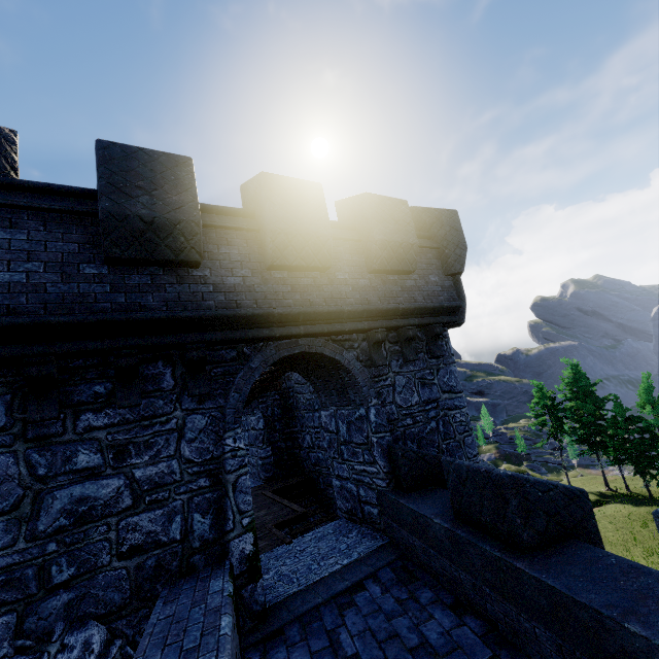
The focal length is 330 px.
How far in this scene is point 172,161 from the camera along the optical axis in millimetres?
5363

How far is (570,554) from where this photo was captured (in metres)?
3.72

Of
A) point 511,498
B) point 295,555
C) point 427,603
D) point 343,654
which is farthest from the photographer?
point 295,555

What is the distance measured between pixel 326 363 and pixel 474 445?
4.72 m

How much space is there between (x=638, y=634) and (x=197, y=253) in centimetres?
652

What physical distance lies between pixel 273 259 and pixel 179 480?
4012 millimetres

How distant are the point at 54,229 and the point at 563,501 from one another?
25.7 feet

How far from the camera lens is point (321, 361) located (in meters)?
7.55

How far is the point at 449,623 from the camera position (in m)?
4.42

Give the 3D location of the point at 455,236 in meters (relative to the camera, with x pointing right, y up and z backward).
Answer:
(3.50, 2.59, -9.15)

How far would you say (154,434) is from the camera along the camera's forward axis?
5188 millimetres

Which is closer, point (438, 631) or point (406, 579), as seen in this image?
point (438, 631)

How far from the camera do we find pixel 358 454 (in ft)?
25.2

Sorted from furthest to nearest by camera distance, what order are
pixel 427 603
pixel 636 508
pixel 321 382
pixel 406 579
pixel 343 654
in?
pixel 636 508
pixel 321 382
pixel 406 579
pixel 427 603
pixel 343 654

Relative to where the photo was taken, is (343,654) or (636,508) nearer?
(343,654)

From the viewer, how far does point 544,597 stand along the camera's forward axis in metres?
3.41

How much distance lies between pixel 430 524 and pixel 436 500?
0.70 metres

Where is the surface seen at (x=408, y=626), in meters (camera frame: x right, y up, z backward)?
(1.08, -4.07, -4.52)

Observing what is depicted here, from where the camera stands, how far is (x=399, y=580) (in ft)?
18.3

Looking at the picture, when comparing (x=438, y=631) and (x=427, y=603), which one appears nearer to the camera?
(x=438, y=631)

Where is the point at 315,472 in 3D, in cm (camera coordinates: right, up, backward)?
(-55, -563, -1300)

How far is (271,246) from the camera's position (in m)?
6.08

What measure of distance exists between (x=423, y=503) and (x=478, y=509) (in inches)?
61.8
